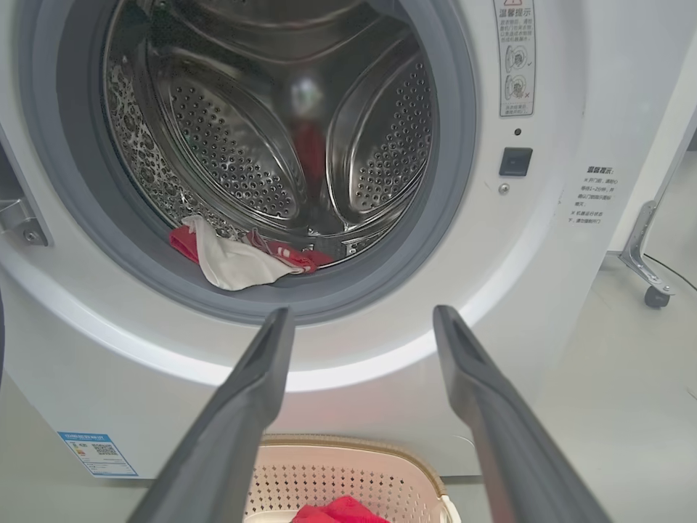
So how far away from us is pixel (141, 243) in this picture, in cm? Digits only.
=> 33.5
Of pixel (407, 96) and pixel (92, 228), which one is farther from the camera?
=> pixel (407, 96)
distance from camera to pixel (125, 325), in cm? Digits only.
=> 37.4
